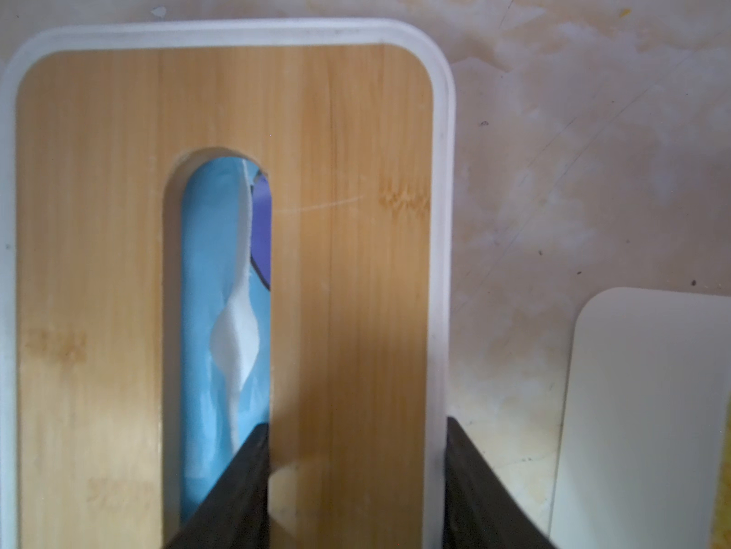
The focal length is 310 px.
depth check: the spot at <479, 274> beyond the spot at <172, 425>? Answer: yep
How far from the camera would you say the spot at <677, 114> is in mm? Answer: 136
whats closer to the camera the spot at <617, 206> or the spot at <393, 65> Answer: spot at <393, 65>
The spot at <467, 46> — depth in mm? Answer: 134
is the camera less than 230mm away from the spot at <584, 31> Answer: yep
